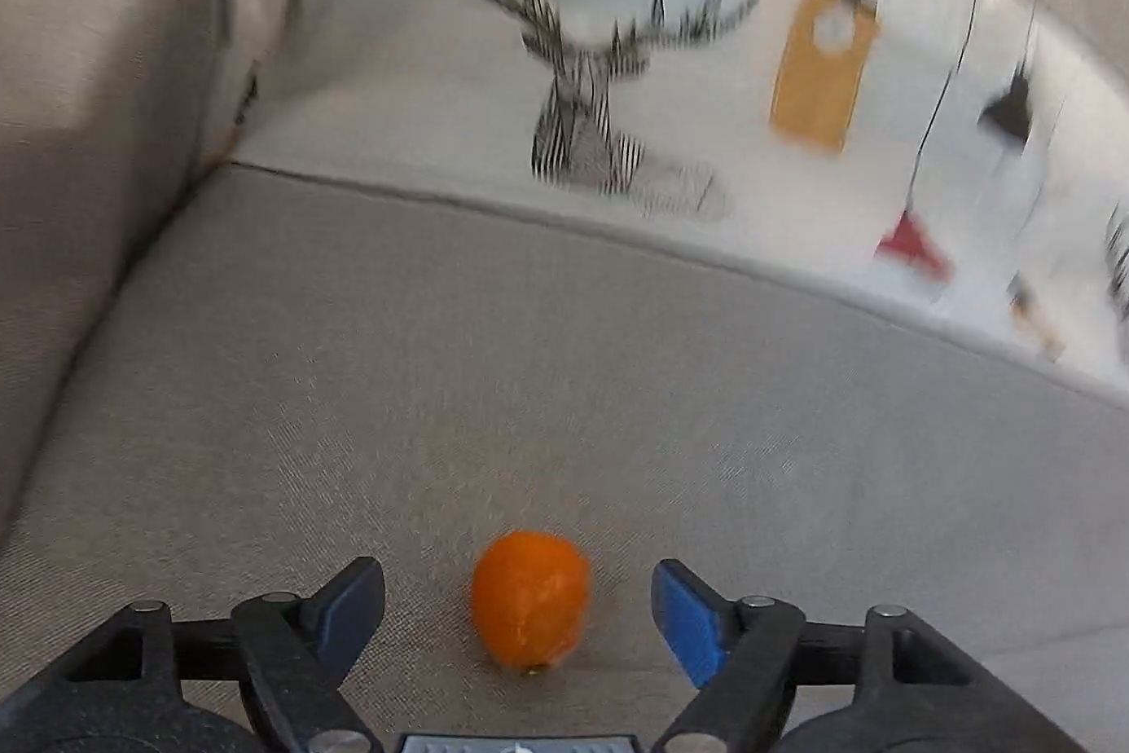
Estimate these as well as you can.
Ignore everything else; how wide is the small orange fruit at (x=531, y=610), in centimeters?
Answer: 3.4 centimetres
what is distance of the small orange fruit at (x=531, y=610) to the camera
[centimeters]
Answer: 15.7 centimetres
Which is further off, the grey sofa seat at (x=539, y=386) or the grey armrest at (x=26, y=207)?
Answer: the grey sofa seat
